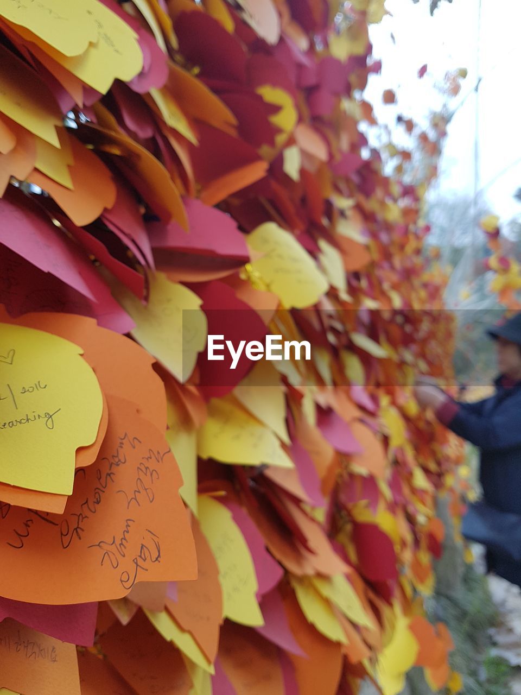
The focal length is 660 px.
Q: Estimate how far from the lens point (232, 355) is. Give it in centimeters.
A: About 48.0 cm from the camera.
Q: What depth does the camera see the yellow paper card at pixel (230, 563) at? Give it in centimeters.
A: It's 43.8 cm away.
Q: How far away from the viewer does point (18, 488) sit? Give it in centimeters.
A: Its depth is about 28.8 cm.
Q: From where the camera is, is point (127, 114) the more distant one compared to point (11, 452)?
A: Yes.
